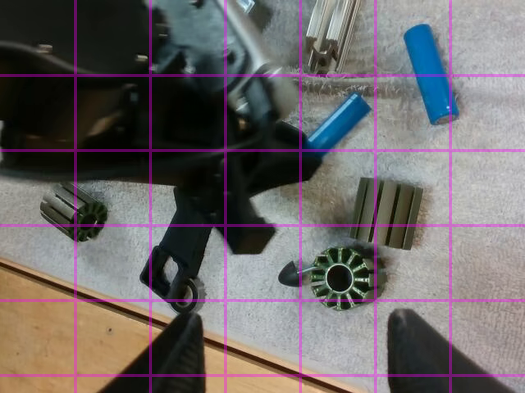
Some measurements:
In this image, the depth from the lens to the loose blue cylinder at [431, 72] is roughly 31.8 cm.
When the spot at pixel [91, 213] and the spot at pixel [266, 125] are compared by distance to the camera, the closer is the spot at pixel [266, 125].
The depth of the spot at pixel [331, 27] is 34.4 cm.
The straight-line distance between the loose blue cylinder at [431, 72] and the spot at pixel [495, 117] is 4.9 cm.
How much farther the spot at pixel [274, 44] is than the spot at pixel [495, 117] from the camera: 7.6 cm.
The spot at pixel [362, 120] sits 35.2 cm from the camera.
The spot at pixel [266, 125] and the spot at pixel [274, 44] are 21.3 cm apart.
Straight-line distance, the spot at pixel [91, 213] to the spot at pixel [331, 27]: 25.3 cm.
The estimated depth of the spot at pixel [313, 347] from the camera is 35.7 cm.
